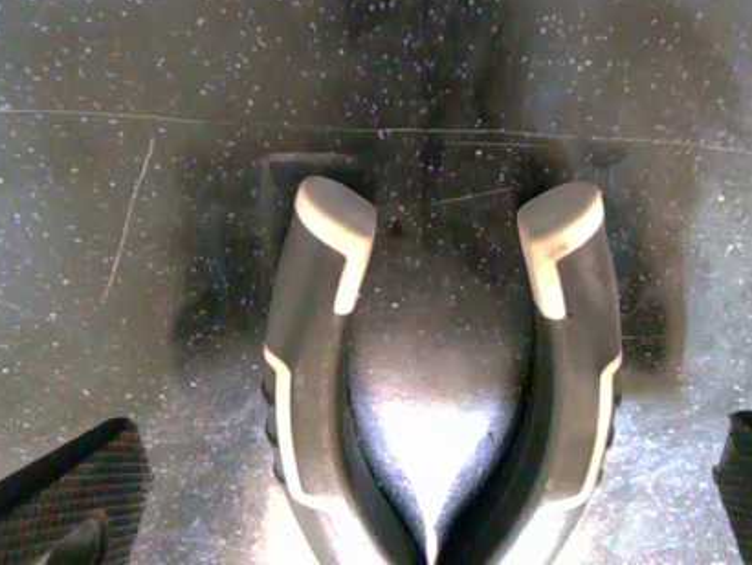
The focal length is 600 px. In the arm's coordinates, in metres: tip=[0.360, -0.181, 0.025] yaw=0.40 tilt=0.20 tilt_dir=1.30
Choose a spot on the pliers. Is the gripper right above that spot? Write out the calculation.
Pliers: at (514, 525)
Spot straight below the gripper: (415, 407)
Error right in the picture ≈ 0.017 m
Error up in the picture ≈ -0.017 m
Picture right, in the arm's axes = (cos(yaw), sin(yaw)) = (cos(0.40), sin(0.40)) = (0.921, 0.389)
Picture up, in the arm's axes = (-sin(yaw), cos(yaw)) = (-0.389, 0.921)
Move = error right × picture right + error up × picture up = 0.017 × (0.921, 0.389) + (-0.017) × (-0.389, 0.921) = (0.022, -0.009) m
Target = tip + move = (0.360, -0.181) + (0.022, -0.009) = (0.382, -0.190) m
Length of the move = √(0.022² + (-0.009)²) = 0.024 m
Lined up (within 0.02 m)? 0.024 ≥ 0.02, so no
